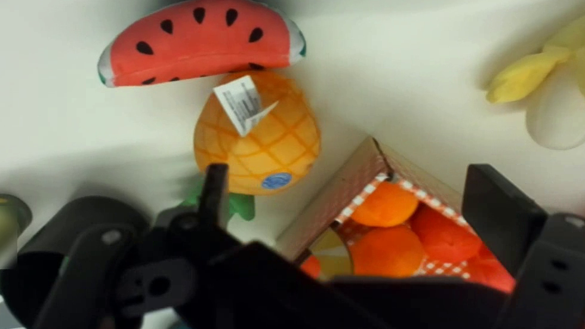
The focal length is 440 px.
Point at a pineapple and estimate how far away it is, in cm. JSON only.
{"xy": [258, 145], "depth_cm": 26.2}
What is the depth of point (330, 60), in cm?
32.6
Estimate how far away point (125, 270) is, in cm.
10.0
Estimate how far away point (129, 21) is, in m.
0.328
